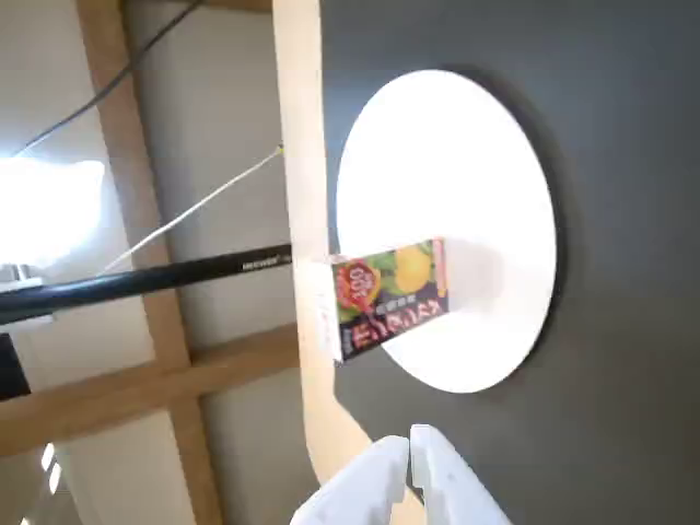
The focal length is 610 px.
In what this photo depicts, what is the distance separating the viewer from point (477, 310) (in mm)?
286

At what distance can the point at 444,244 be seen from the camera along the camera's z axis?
0.978ft

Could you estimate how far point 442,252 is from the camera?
11.67 inches
